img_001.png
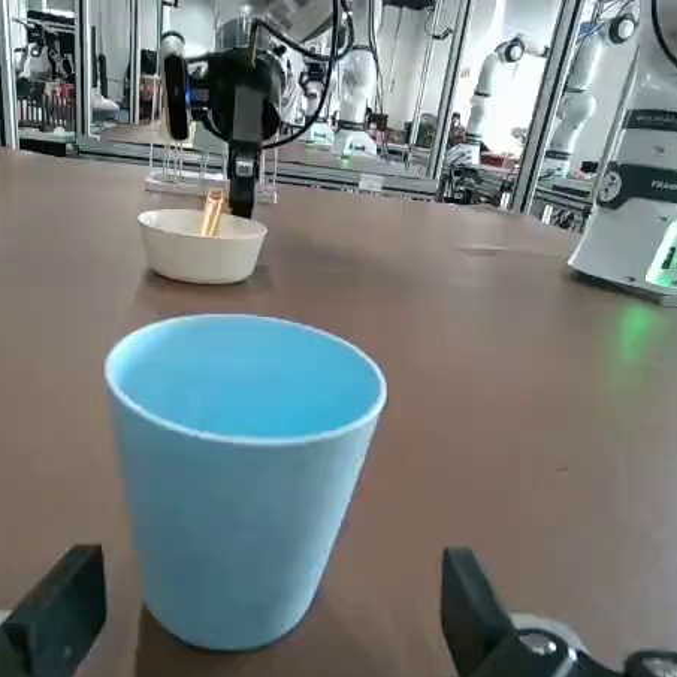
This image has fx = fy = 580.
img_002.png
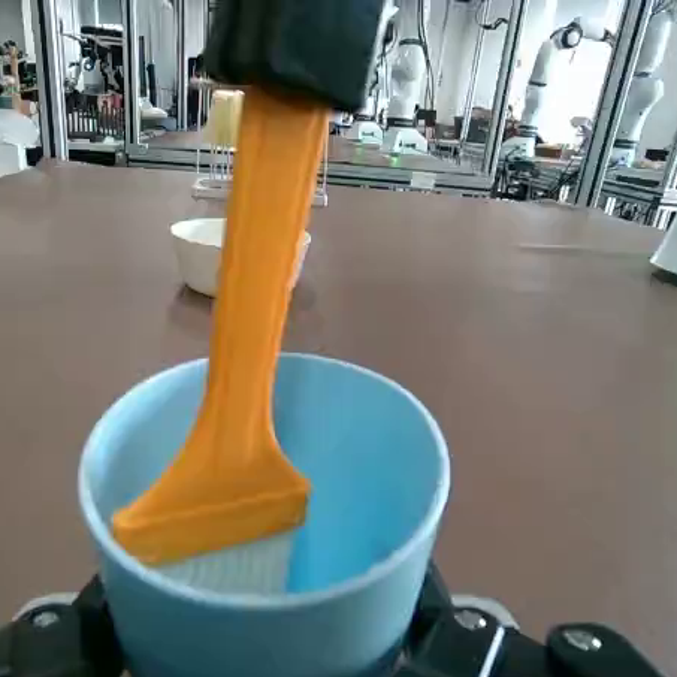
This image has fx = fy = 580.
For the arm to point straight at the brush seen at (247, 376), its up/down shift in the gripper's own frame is fifty-six millimetres up.
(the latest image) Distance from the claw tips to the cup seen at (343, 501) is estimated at twenty-nine millimetres.
